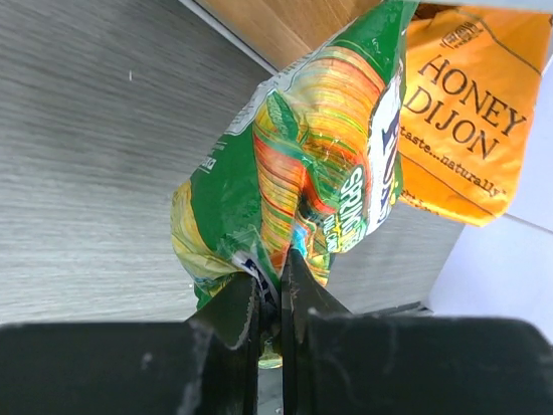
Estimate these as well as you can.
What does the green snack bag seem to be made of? Shiny plastic film
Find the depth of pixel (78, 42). 16.1 centimeters
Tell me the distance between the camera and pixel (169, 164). 21.6 centimeters
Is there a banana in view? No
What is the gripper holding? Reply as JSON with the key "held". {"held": "green and orange snack bag"}
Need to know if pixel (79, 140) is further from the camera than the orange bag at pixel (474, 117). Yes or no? no
